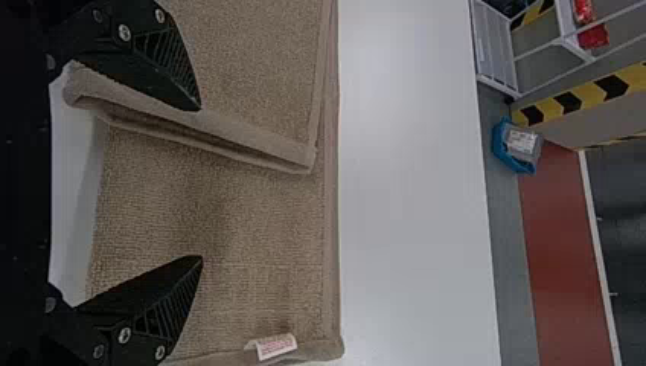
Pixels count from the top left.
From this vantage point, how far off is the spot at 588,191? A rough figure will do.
239 cm from the camera.
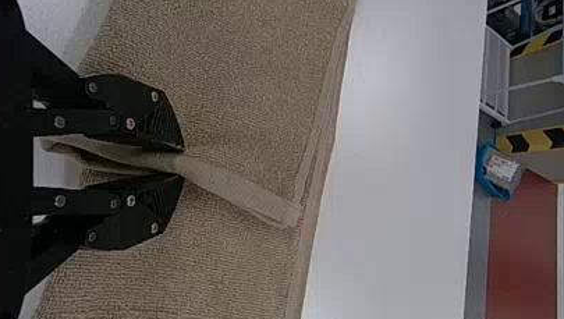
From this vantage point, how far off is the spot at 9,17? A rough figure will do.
10 cm from the camera.
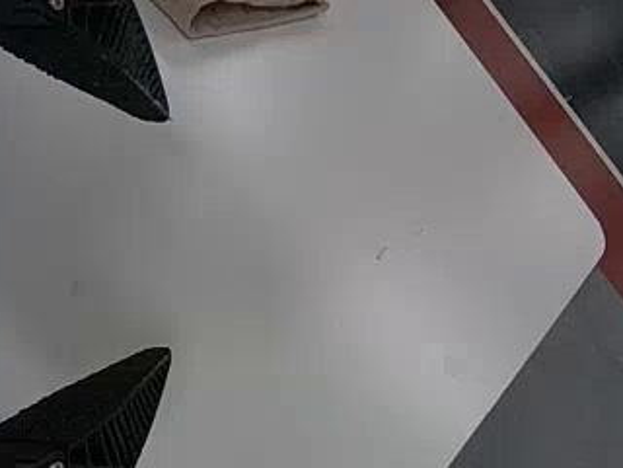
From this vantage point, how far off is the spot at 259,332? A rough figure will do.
25 cm from the camera.
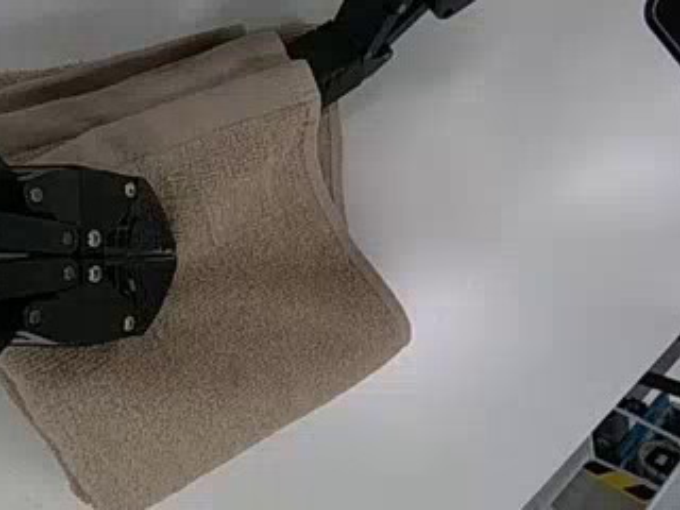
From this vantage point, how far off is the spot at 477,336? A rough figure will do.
39 cm from the camera.
